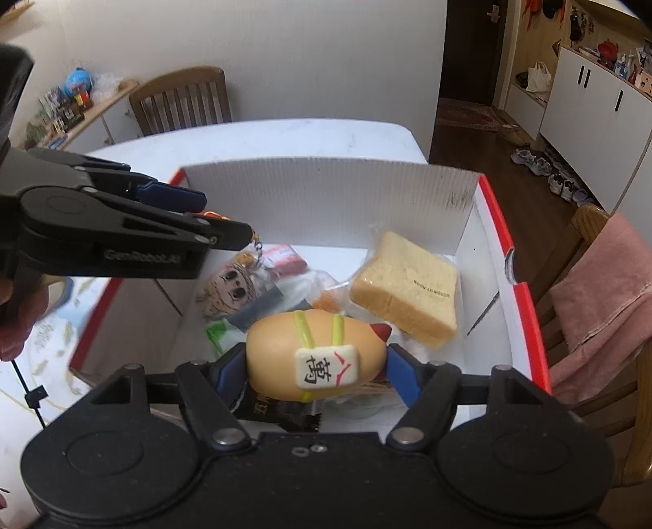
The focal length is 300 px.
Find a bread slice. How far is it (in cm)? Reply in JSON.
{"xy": [406, 285], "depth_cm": 20.0}
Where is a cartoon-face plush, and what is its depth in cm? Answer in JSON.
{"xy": [229, 289], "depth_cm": 24.6}
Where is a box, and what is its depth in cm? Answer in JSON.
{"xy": [320, 206], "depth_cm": 27.0}
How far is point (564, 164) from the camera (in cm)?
152.4
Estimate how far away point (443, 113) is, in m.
2.058
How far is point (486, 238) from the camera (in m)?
0.206
